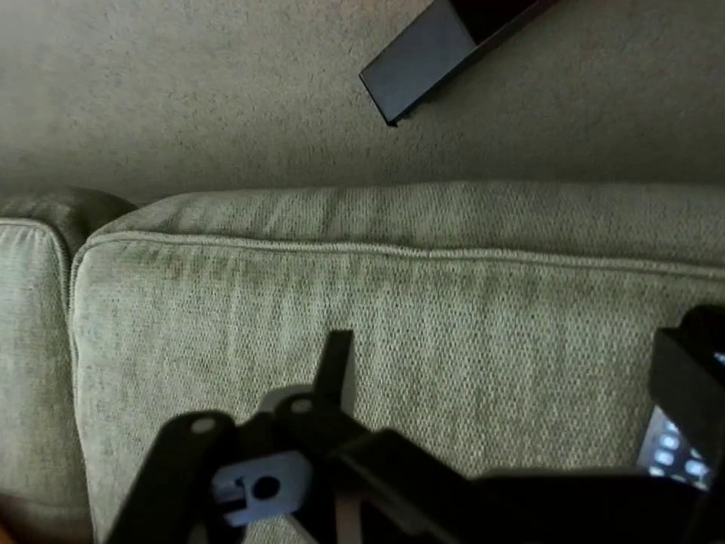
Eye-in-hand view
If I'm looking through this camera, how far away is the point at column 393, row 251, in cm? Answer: Close to 34.6 cm.
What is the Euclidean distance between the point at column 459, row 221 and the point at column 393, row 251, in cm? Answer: About 4.6 cm.
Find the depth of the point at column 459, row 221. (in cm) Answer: 34.8 cm from the camera.
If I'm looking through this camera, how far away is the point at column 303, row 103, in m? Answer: 0.855 m, roughly.
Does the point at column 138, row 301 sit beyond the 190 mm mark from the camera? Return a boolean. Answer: True
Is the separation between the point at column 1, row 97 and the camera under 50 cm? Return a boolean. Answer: False
